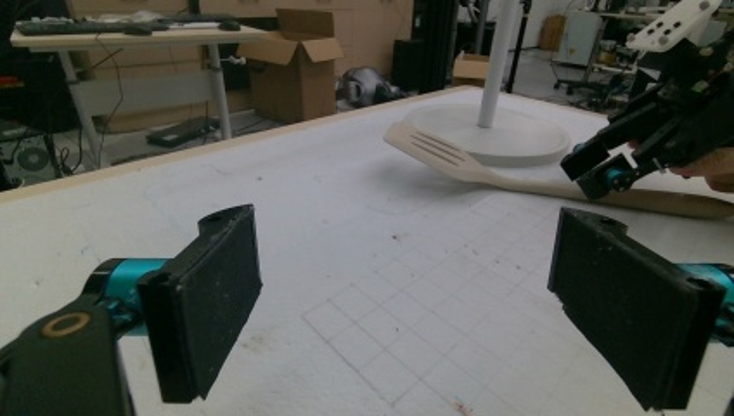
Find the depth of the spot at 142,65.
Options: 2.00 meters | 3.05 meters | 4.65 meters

2.00 meters

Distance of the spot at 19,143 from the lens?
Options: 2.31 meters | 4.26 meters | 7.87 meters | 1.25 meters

1.25 meters

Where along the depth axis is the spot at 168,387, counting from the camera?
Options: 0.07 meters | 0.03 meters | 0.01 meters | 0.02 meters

0.07 meters

